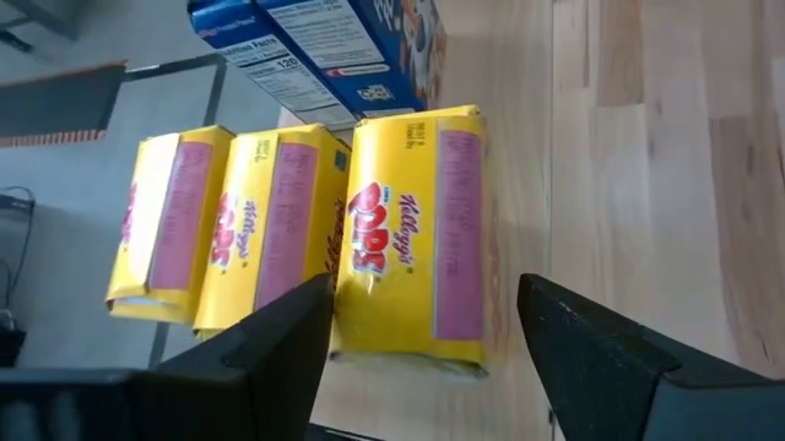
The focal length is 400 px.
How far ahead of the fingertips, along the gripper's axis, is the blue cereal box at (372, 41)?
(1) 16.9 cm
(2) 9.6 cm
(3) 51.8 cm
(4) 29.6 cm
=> (2)
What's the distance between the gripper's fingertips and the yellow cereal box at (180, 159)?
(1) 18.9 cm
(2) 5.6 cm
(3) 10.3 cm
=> (3)
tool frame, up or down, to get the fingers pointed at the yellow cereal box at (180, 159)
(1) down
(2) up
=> (2)
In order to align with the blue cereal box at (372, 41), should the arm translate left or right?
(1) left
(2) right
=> (1)
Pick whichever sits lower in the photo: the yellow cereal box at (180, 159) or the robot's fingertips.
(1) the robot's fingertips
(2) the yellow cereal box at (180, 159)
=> (1)
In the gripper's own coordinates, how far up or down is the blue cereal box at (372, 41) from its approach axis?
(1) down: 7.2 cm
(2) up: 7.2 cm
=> (2)
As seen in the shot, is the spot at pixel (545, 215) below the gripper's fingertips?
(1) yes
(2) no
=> (2)
